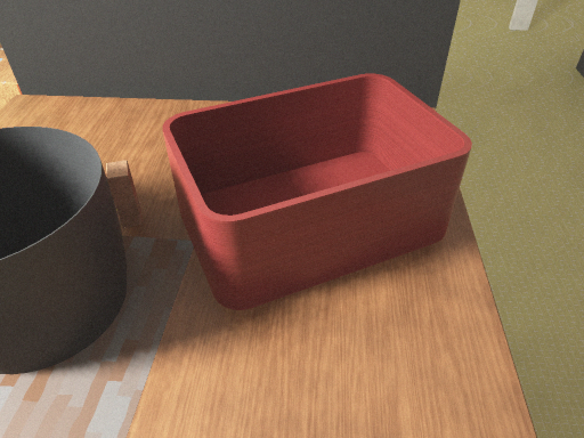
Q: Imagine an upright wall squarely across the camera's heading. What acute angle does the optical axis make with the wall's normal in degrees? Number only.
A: 42
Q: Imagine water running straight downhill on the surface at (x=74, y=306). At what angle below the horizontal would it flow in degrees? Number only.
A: 86
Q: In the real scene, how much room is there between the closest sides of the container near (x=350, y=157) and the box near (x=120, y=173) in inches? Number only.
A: 2.0
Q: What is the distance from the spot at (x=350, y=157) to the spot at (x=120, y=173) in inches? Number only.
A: 13.5
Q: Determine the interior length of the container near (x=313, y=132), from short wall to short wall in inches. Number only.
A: 12.0
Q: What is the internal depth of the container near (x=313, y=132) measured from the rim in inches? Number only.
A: 5.0
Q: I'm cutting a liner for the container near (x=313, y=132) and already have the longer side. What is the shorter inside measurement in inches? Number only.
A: 7.9
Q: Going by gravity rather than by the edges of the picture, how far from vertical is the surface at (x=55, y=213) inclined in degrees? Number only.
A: 8
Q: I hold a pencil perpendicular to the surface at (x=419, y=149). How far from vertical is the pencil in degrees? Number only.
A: 90
